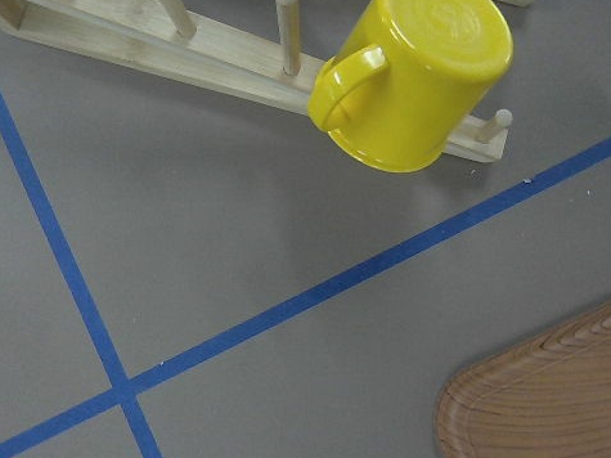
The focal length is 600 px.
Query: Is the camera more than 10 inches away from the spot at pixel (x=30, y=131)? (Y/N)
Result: Y
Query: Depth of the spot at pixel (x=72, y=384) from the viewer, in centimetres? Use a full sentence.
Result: The distance from the camera to the spot at pixel (x=72, y=384) is 34.5 centimetres.
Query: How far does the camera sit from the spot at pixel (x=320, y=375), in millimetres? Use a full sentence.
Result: In this image, the depth of the spot at pixel (x=320, y=375) is roughly 345 millimetres.
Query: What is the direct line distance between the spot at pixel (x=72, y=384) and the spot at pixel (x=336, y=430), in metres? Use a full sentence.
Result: The straight-line distance between the spot at pixel (x=72, y=384) and the spot at pixel (x=336, y=430) is 0.154 metres.
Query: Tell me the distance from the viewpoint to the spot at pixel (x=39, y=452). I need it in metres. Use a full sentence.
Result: In camera coordinates, the spot at pixel (x=39, y=452) has a depth of 0.342 metres.
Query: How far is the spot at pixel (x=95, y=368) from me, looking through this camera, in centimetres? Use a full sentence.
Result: The camera sees the spot at pixel (x=95, y=368) at a depth of 34.6 centimetres.
